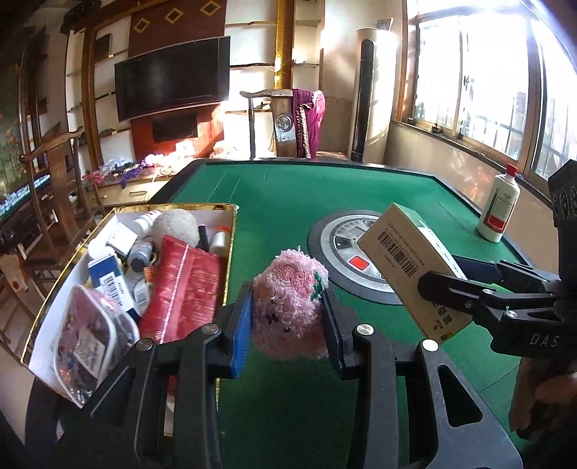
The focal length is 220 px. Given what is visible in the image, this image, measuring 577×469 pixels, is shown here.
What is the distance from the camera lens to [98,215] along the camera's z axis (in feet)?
5.661

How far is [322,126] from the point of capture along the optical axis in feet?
6.396

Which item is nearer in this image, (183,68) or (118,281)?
(118,281)

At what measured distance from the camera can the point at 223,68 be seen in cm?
153.2

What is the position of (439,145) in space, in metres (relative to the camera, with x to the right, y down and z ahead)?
(1.153, -0.680, 1.276)

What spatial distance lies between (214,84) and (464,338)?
88.96 inches

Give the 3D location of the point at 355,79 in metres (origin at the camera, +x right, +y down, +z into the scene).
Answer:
(0.626, -1.399, 1.560)

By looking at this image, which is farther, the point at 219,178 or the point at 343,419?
the point at 219,178

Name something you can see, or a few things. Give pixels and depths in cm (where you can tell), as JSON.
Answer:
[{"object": "pink toy", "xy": [289, 307], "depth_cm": 9.8}, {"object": "bottle", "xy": [500, 206]}, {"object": "crowded box", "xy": [231, 253]}]

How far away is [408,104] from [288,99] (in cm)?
134.9

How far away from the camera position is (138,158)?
2.007 metres

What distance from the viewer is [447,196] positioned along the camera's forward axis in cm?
54.5

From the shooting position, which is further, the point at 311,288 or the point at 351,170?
the point at 351,170

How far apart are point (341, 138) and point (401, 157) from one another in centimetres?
63.5

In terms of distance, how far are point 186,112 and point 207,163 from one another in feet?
5.650

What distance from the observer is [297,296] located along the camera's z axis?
10.1cm

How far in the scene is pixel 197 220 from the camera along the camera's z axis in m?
0.342

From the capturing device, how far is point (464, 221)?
1.384ft
